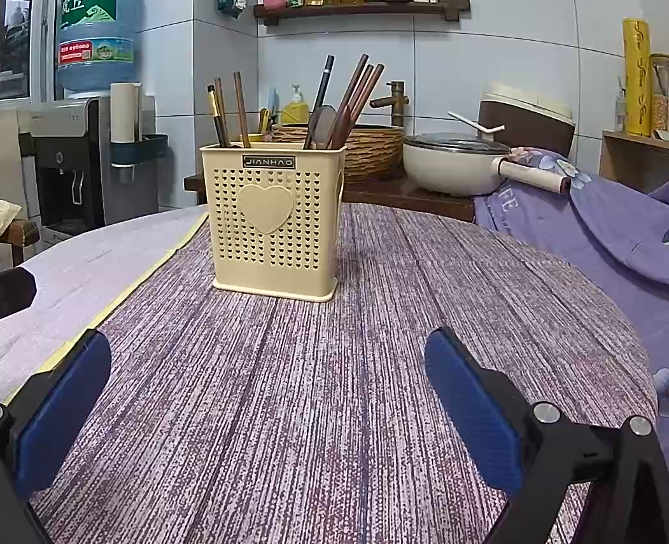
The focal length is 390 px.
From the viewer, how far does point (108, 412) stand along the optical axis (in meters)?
0.23

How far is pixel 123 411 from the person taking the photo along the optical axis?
0.759 feet

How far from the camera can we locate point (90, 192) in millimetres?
916

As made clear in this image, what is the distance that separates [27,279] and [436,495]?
0.23m

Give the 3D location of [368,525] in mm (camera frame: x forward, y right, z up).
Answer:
(175, 24, -134)

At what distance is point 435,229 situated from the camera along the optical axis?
2.162ft

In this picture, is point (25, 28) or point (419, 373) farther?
point (25, 28)

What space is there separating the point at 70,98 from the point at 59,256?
0.78m

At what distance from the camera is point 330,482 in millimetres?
202

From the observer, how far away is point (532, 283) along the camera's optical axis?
45.3 centimetres

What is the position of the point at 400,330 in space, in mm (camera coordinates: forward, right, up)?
(359, 61, -54)

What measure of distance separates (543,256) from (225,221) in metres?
0.46

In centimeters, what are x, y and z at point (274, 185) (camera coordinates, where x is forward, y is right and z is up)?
(36.3, -5.6, 8.2)

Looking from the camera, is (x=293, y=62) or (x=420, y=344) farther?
(x=293, y=62)

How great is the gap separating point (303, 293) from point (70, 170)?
0.92 m

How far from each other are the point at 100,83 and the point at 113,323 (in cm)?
93.9

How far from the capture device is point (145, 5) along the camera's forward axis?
928mm

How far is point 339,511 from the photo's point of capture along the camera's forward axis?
0.602 ft

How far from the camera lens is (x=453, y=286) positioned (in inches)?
17.74

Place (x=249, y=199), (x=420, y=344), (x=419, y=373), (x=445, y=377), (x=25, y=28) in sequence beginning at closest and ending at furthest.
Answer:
(x=445, y=377), (x=419, y=373), (x=420, y=344), (x=249, y=199), (x=25, y=28)

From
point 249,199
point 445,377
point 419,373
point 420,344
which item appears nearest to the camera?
point 445,377

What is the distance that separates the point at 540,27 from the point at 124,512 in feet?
4.83
